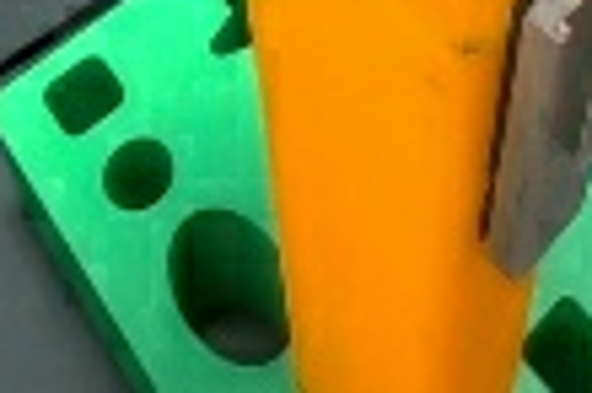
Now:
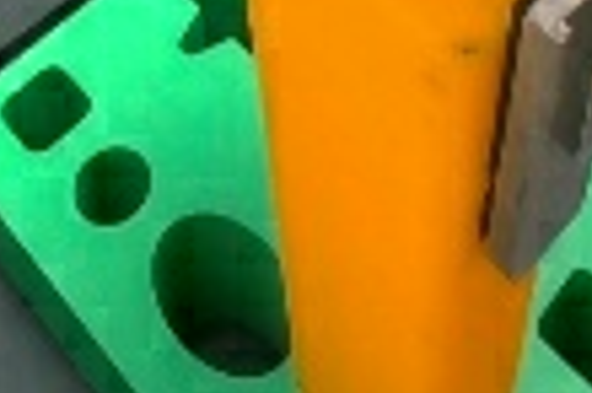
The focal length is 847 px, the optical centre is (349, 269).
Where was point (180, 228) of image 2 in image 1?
[196, 222]
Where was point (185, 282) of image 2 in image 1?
[200, 275]
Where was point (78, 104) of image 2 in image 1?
[112, 94]
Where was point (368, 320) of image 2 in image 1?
[325, 339]
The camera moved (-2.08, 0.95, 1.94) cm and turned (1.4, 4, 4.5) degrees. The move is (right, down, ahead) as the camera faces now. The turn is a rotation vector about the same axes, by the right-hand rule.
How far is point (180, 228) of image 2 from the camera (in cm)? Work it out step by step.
In image 1: (196, 222)
Lens distortion: small, but non-square pixels can throw off triangulation
Estimated depth ≈ 28.8 cm
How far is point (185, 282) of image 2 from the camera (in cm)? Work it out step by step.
In image 1: (200, 275)
Lens distortion: small
Corrected for the turn = (200, 275) rotated by (-1.4, -4, -4.5) degrees = (140, 310)
Parallax in x = 140 − 185 = -45 px
Pixels from centre = 140 − 349 = -209 px
Depth = (focal length × move right − pixels from centre × move ahead) ÷ parallax = (847 × (-2.08) − (-209) × 1.94) ÷ (-45) = (-1761.76 − (-405.46)) ÷ (-45) = -1356.3 ÷ (-45) = 30.1 cm
